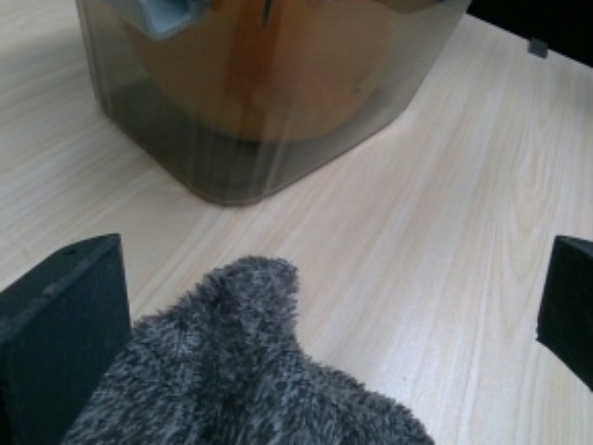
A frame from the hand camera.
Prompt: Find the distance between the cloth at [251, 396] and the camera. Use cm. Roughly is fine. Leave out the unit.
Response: 12

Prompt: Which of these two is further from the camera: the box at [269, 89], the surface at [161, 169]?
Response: surface at [161, 169]

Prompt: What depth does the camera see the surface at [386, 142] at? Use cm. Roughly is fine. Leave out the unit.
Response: 30

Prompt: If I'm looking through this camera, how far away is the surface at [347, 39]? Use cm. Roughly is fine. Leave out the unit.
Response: 19

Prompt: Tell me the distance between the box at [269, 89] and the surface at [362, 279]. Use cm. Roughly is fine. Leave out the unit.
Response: 10

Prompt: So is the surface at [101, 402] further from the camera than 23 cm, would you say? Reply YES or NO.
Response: NO

